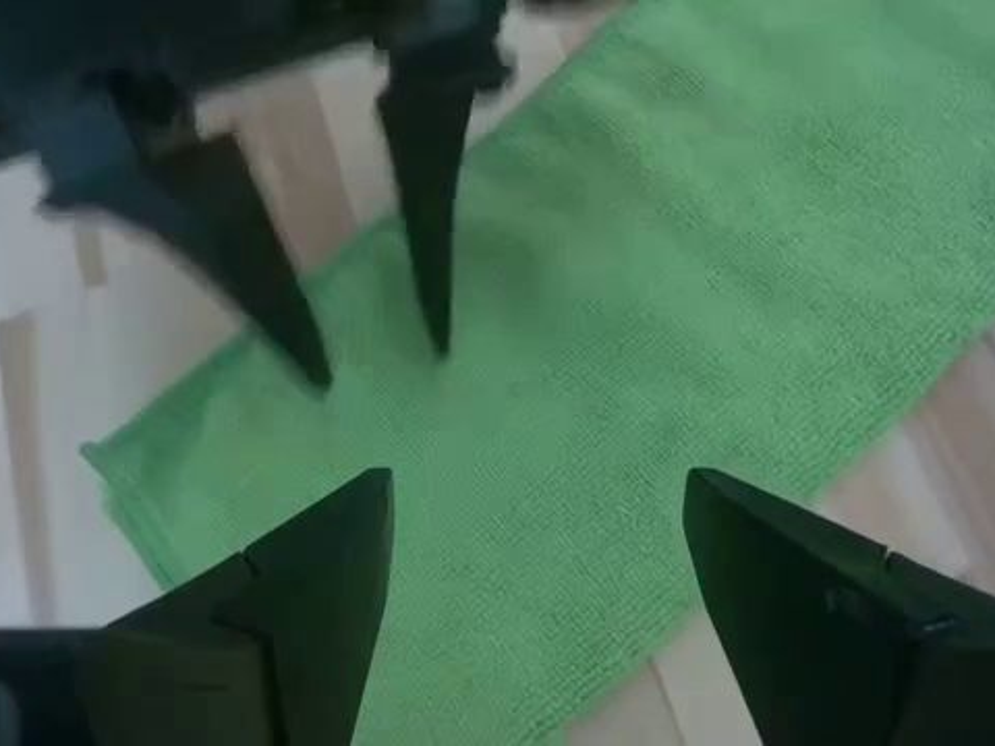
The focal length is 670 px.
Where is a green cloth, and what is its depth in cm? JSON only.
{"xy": [770, 204], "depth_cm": 20.6}
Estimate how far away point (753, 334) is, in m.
0.197
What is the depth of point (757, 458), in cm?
18.7
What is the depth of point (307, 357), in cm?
18.1
